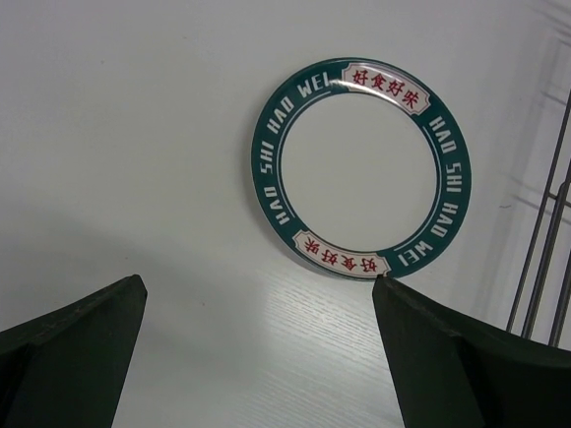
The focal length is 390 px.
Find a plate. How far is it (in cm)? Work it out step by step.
Position in the image: (361, 171)
Endpoints: (361, 58), (361, 279)
Apparent span = 279 - 58 = 221 px
True span ≈ 18.0 cm
Distance from the camera = focal length · true span / apparent span = 390 · 18.0 / 221 = 31.8 cm
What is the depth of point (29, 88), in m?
0.281
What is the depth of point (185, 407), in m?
0.266
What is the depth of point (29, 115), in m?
0.278
